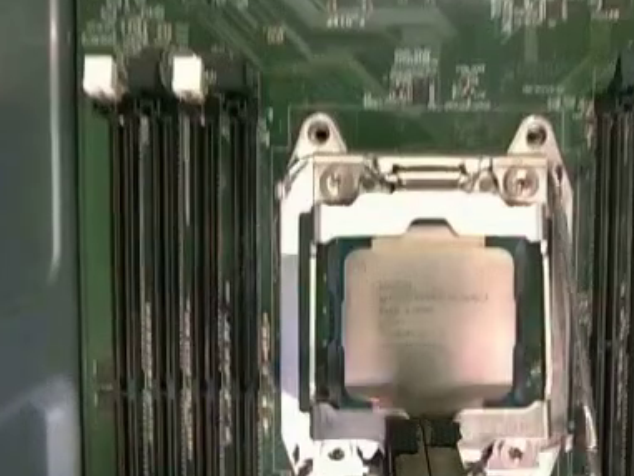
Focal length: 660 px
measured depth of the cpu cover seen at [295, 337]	17.5 centimetres.
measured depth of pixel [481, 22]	16.3 centimetres.
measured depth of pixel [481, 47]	16.3 centimetres.
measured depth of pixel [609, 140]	16.0 centimetres.
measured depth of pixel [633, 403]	16.8 centimetres.
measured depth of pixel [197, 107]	16.2 centimetres.
